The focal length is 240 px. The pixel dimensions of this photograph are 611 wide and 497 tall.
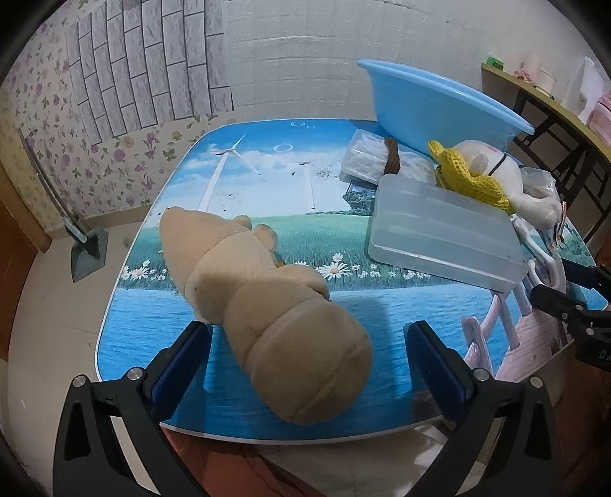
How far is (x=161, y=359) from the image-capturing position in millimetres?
68

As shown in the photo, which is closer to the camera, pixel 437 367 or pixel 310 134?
pixel 437 367

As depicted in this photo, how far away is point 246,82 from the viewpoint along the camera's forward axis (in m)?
0.556

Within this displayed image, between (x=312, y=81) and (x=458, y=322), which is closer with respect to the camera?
(x=458, y=322)

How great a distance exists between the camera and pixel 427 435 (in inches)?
3.14

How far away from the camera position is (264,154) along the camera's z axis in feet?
0.741

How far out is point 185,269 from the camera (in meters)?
0.093

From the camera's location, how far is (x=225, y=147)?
0.796 ft

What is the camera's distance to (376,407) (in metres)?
0.088

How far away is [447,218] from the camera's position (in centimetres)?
12.2

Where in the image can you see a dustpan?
(87,252)

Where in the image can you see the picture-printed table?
[267,183]

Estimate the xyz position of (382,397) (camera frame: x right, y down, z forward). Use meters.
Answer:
(0.035, 0.066, 0.091)

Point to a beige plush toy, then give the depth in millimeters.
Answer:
[275,306], 77 millimeters

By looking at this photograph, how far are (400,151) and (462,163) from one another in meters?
0.062

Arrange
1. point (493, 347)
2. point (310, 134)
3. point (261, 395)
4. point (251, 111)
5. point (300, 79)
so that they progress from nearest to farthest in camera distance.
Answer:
point (261, 395)
point (493, 347)
point (310, 134)
point (300, 79)
point (251, 111)

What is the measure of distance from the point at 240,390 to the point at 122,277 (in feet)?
0.392

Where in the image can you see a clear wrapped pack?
(366, 160)

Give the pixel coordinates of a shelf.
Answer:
(553, 111)

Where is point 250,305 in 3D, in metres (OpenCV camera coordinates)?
(-0.020, 0.018, 0.080)

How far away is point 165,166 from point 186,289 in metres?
0.904

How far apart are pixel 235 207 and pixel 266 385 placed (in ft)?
0.455
